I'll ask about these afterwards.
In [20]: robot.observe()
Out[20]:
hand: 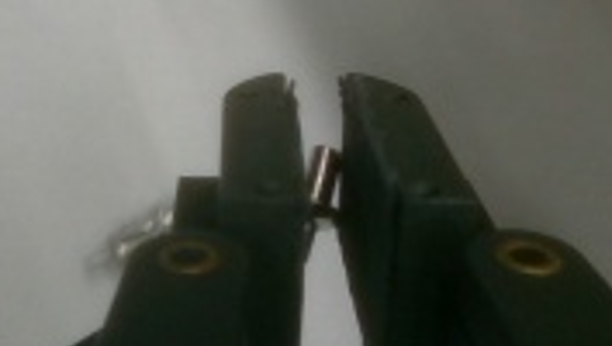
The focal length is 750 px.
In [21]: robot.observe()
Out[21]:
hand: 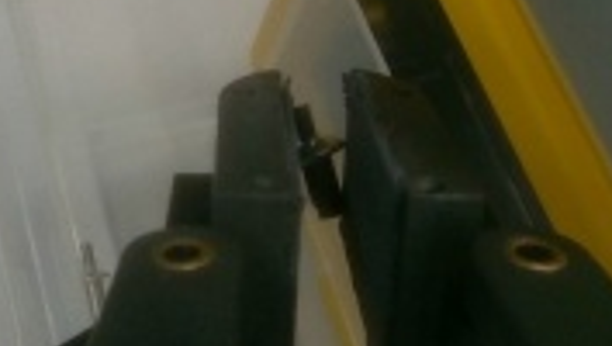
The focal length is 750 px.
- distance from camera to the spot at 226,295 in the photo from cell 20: 0.07 m.
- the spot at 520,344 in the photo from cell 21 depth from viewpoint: 0.06 m.
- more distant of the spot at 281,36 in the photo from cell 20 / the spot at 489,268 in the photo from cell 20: The spot at 281,36 in the photo from cell 20.
